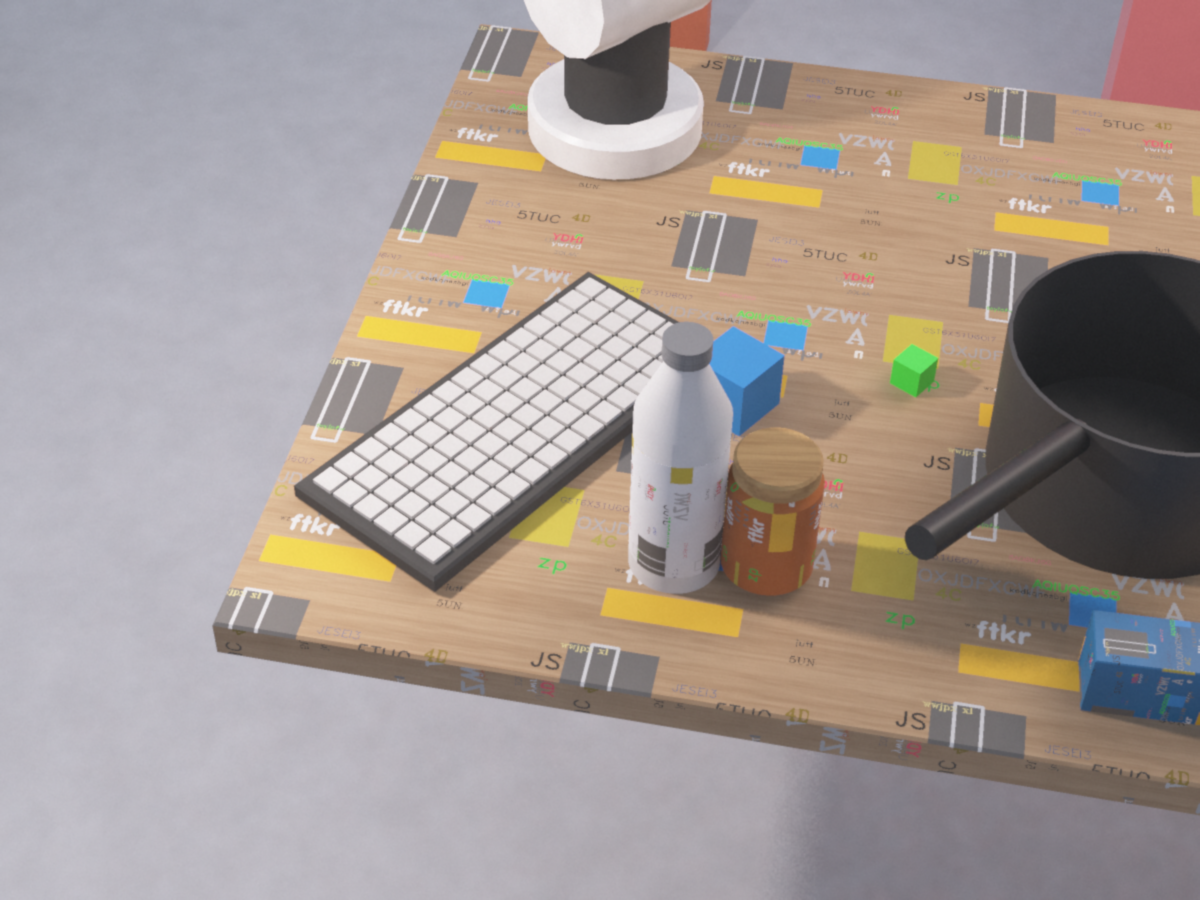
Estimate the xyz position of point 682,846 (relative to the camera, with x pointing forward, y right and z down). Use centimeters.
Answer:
(185.2, 7.9, 38.1)

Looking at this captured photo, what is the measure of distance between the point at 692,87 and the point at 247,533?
2.687ft

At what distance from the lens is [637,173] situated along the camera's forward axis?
5.074 ft

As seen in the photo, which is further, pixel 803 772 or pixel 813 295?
pixel 803 772

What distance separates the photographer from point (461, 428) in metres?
1.321

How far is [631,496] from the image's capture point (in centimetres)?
121.2

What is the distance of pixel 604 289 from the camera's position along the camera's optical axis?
1431 mm

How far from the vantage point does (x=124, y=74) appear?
2773 millimetres

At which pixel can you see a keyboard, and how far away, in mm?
[495, 433], 1320 mm

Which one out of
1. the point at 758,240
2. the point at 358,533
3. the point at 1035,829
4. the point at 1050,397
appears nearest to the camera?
the point at 358,533

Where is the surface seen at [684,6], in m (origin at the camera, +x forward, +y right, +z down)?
(1.492, 0.065, -0.343)

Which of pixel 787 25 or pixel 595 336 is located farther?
pixel 787 25

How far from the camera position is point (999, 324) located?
4.702 ft

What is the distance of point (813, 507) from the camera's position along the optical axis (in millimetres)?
1188

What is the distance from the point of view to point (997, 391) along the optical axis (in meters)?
1.288

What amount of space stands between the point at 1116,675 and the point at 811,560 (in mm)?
201

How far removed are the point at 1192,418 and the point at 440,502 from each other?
53.2 centimetres

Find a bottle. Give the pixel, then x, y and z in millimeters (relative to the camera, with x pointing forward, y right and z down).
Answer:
(679, 466), at (1158, 48, 10)

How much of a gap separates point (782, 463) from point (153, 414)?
1261mm
